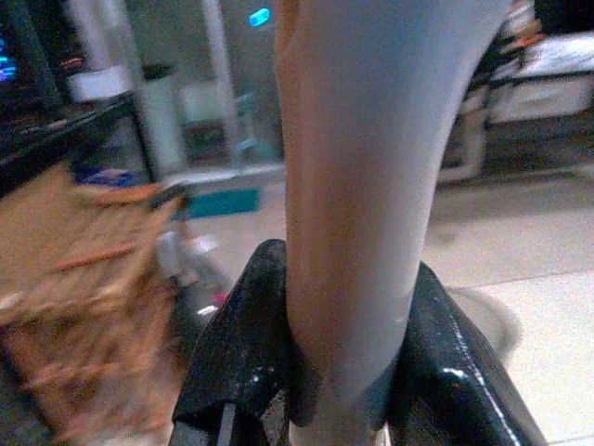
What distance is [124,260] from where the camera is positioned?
31.94 inches

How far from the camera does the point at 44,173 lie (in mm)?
925

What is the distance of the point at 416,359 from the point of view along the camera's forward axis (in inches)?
2.20

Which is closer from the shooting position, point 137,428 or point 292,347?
point 292,347

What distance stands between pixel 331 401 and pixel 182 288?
916 mm

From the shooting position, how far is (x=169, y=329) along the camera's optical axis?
3.008ft

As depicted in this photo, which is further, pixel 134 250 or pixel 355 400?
pixel 134 250

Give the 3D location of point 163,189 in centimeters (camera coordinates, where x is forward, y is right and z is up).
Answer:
(107.0, -38.3, 9.4)

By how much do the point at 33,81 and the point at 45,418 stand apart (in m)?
0.80

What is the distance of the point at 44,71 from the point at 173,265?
1.964ft

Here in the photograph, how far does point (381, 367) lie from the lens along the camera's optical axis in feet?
0.20

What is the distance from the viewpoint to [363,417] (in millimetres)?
64

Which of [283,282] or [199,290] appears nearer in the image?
[283,282]

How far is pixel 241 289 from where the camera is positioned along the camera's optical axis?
6.6 cm

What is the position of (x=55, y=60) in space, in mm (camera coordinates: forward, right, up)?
(999, -649, 429)

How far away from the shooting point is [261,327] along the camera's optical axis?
0.06 m

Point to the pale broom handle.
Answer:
(361, 140)

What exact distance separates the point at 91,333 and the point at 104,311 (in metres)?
0.21
